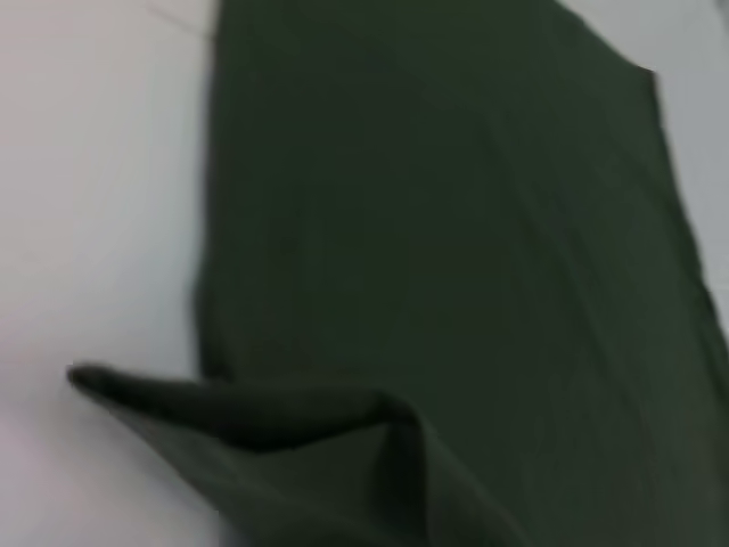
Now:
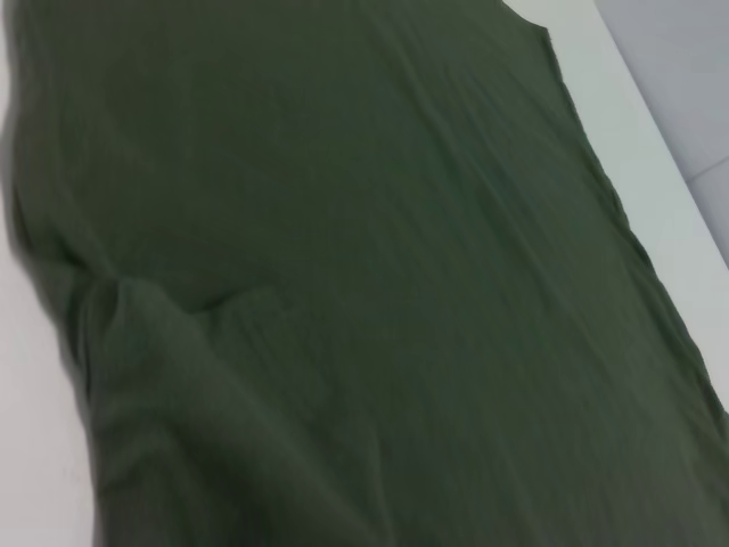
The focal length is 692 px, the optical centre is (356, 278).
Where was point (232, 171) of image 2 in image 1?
[344, 281]
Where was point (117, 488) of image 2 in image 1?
[259, 530]
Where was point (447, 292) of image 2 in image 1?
[507, 363]
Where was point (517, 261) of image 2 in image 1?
[578, 326]
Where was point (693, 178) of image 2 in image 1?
out of view
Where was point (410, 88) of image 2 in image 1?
[498, 169]
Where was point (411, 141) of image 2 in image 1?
[493, 223]
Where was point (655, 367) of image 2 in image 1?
[703, 418]
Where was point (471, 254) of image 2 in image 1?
[534, 325]
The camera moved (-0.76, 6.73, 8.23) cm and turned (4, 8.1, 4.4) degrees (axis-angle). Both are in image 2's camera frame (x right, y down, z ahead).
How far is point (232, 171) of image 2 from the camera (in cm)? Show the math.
Same point in image 1: (344, 281)
Lens distortion: small
Corrected for the turn = (344, 281) rotated by (-4, -8.1, -4.4) degrees = (247, 335)
Shift in y = 335 − 171 = 164 px
Pixels from centre = 335 − 278 = 57 px
Depth = (focal length × move down − pixels from centre × move ahead) ÷ shift = (692 × 6.73 − 57 × 8.23) ÷ 164 = (4657.16 − 469.11) ÷ 164 = 4188.05 ÷ 164 = 25.5 cm
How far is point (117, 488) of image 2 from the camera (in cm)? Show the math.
Same point in image 1: (259, 530)
Lens distortion: small
Corrected for the turn = (259, 530) rotated by (-4, -8.1, -4.4) degrees = (175, 606)
Shift in y = 606 − 488 = 118 px
Pixels from centre = 606 − 278 = 328 px
Depth = (focal length × move down − pixels from centre × move ahead) ÷ shift = (692 × 6.73 − 328 × 8.23) ÷ 118 = (4657.16 − 2699.44) ÷ 118 = 1957.72 ÷ 118 = 16.6 cm
